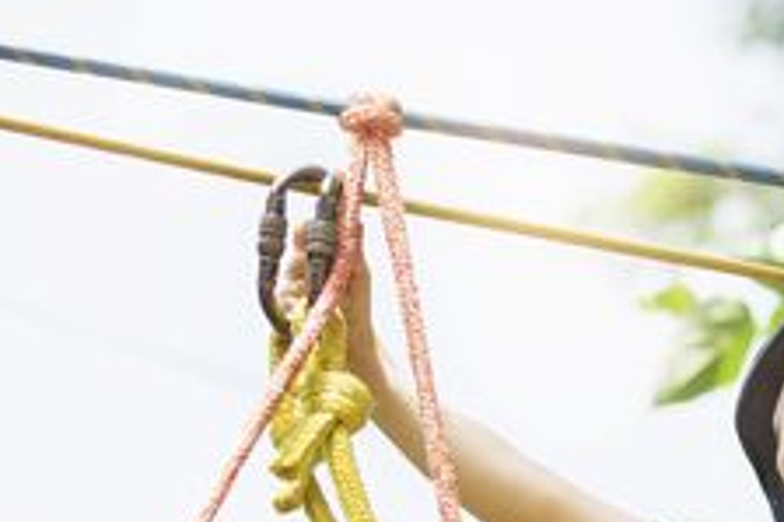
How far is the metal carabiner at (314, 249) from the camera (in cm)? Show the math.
Edge pixels: (300, 166), (288, 342)
Actual size ≈ 10.7 cm
Size in the image = √((300 - 288)² + (342 - 166)²) = 176 px
Focal length ≈ 4790 px
Depth = focal length × actual size / size in the image = 4790 × 10.7 / 176 = 291.2 cm
